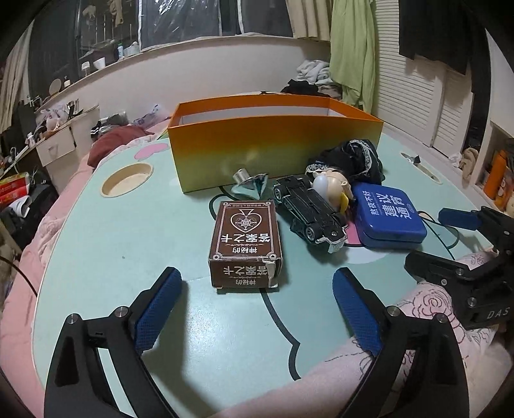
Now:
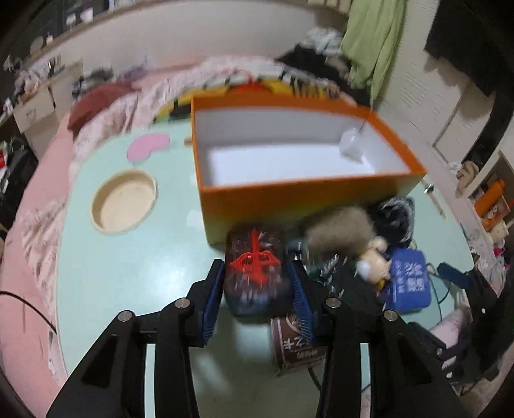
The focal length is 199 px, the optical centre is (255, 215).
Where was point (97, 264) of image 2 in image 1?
[95, 216]
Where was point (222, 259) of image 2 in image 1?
[192, 202]
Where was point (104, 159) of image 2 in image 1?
[117, 161]
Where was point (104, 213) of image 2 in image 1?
[110, 190]
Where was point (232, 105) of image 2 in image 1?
[212, 110]
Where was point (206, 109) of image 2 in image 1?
[192, 114]
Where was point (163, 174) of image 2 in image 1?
[160, 163]
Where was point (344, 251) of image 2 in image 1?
[293, 176]
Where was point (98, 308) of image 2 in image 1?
[85, 243]
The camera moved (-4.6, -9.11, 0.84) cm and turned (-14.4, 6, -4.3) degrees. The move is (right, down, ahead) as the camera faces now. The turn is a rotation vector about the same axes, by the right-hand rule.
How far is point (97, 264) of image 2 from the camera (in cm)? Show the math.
Match in image 1: (95, 216)
Lens distortion: too large to triangulate
Depth by eye ≈ 12.6 cm
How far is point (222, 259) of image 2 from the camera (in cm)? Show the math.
Match in image 1: (192, 202)
Lens distortion: small
Corrected for the turn = (192, 202) rotated by (14.4, -6, 4.3) degrees = (167, 142)
Parallax in y = 142 - 259 = -117 px
Pixels from centre = 142 - 215 = -73 px
Depth = (focal length × move down - pixels from centre × move ahead) / parallax = (199 × (-9.11) - (-73) × 0.84) / (-117) = (-1812.89 - (-61.32)) / (-117) = -1751.57 / (-117) = 15.0 cm
